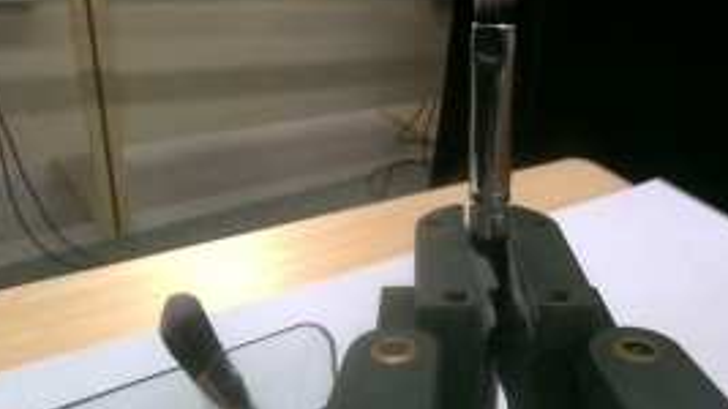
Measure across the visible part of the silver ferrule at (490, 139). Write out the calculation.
Physical size ≈ 3.3 cm
Edges: (488, 238), (493, 26)
Size in pixels = √((493 − 488)² + (238 − 26)²) = 212 px
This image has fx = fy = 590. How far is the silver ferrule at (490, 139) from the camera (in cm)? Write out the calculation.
Depth = focal length × physical size / size in pixels = 590 × 3.3 / 212 = 9.2 cm
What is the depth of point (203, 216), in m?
1.599
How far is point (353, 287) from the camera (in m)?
0.405
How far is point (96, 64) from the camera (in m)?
1.238
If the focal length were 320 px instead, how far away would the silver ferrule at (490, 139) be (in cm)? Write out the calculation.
Depth = focal length × physical size / size in pixels = 320 × 3.3 / 212 = 5.0 cm
